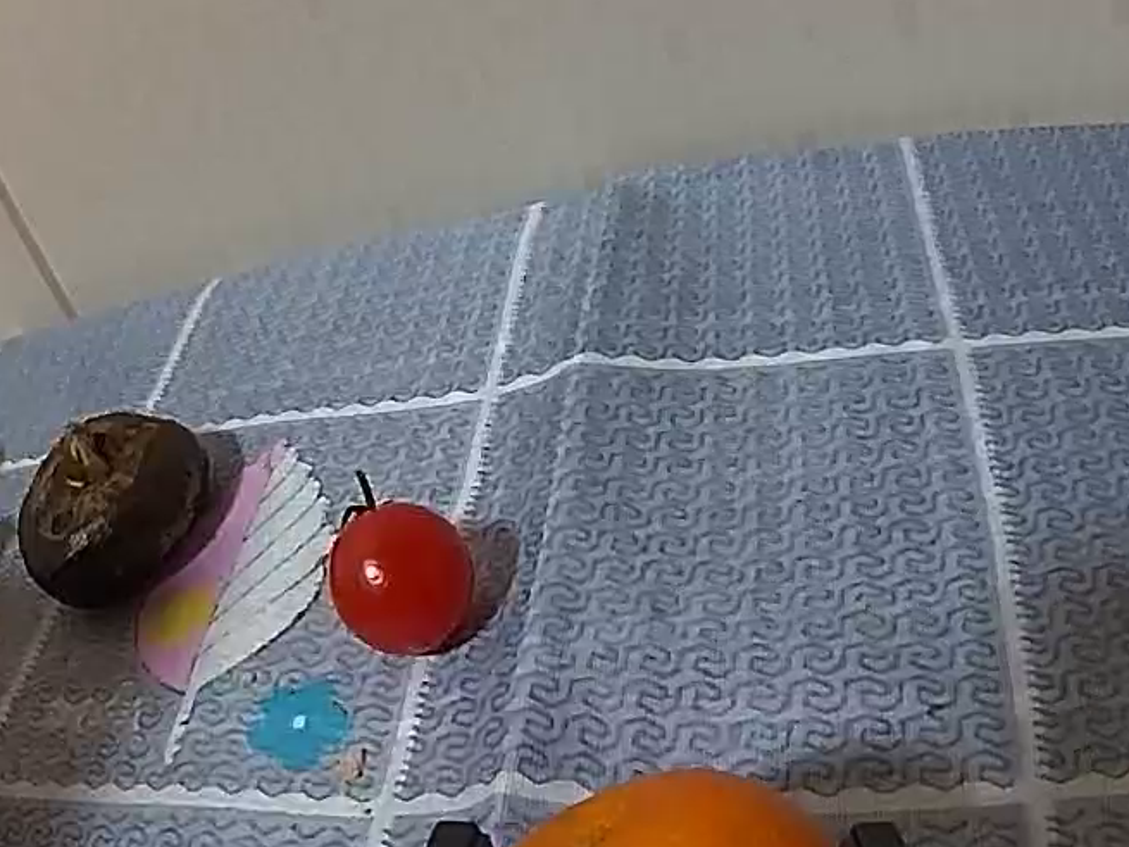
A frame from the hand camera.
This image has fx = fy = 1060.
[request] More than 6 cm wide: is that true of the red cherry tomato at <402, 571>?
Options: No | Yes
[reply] No
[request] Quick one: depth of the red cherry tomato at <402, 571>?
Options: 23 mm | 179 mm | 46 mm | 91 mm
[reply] 179 mm
